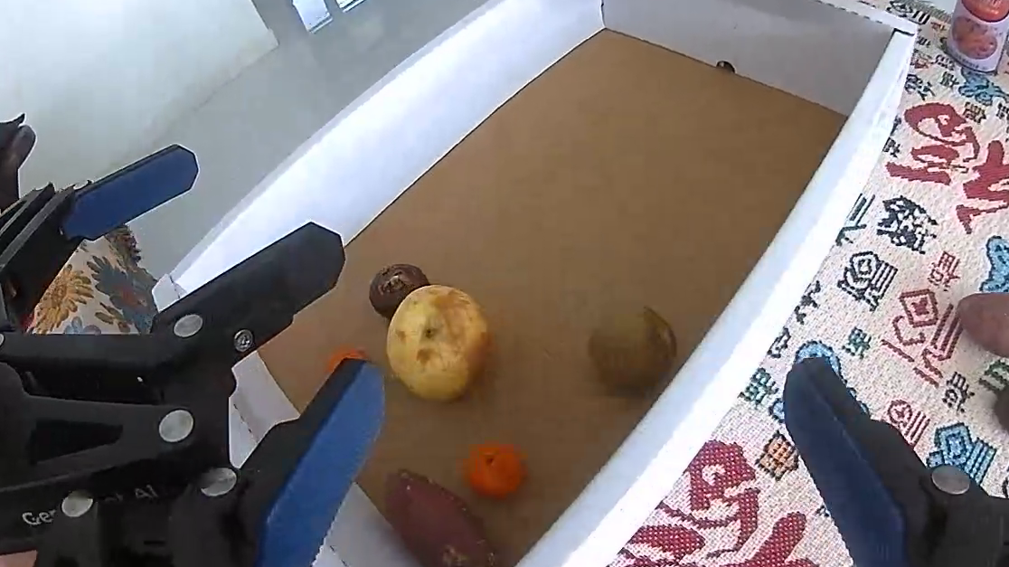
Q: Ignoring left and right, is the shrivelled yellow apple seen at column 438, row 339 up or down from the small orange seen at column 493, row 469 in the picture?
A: Up.
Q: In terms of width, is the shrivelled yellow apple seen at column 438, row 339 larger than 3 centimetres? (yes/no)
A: Yes.
